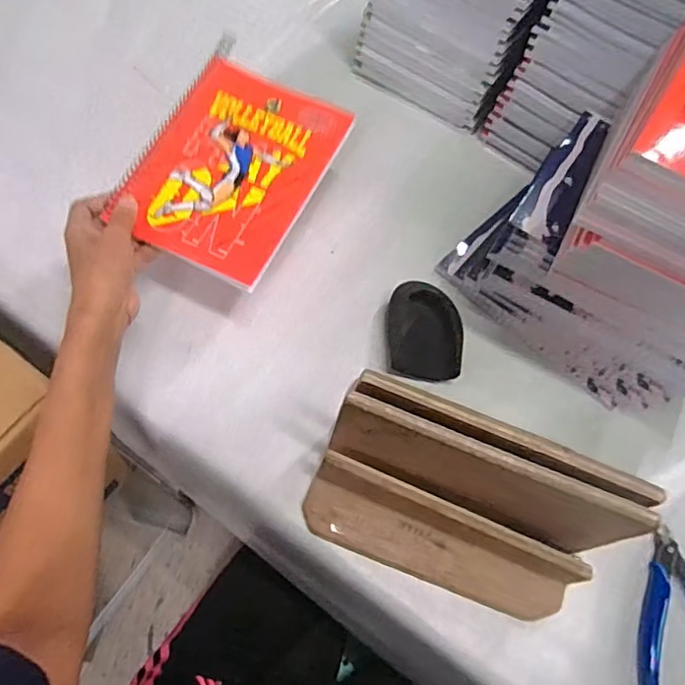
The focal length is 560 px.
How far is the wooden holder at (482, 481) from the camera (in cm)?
39.2
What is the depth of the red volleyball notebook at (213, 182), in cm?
49.1
